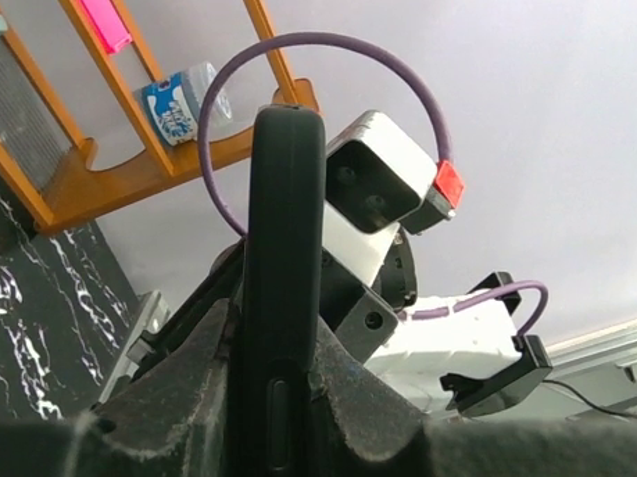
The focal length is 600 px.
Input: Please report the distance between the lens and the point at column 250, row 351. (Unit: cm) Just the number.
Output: 10
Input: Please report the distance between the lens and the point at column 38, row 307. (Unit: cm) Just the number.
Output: 55
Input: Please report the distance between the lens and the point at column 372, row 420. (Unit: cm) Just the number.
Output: 8
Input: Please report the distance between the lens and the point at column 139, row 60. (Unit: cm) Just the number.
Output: 61
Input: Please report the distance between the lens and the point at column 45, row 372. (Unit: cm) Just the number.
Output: 52
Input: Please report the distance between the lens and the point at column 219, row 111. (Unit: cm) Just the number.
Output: 58
